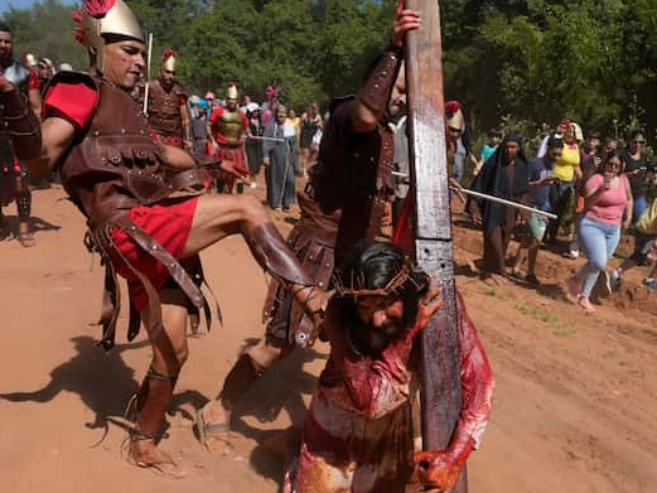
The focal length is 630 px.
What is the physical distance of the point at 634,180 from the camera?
961cm

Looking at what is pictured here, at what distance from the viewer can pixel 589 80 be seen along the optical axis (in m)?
13.2

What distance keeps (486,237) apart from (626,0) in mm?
12797

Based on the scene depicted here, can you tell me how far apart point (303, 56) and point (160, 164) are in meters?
32.1

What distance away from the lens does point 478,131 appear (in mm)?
20011

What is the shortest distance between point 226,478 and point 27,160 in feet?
6.00

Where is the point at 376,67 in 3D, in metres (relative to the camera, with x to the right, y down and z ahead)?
(0.20, -0.76, 2.69)

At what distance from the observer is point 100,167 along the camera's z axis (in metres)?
2.85

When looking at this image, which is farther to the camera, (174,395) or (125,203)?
(174,395)

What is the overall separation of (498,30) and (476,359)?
18250 millimetres

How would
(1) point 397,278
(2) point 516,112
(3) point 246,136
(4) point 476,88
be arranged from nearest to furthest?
(1) point 397,278 → (3) point 246,136 → (2) point 516,112 → (4) point 476,88

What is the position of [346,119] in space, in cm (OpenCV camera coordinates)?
(8, -62, 306)

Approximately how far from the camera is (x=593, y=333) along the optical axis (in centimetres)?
649

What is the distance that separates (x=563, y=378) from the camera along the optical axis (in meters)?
4.99

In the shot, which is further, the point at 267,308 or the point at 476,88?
the point at 476,88

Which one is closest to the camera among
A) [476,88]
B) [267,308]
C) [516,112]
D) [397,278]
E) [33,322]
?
[397,278]

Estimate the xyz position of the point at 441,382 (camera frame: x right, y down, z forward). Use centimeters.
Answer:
(41, 50, 232)

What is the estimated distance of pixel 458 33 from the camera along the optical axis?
73.1ft

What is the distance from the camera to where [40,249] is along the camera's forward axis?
6765 millimetres

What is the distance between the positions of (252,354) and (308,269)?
22.8 inches

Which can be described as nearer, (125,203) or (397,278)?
(397,278)

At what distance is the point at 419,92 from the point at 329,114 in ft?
3.40

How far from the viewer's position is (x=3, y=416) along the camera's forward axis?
338cm
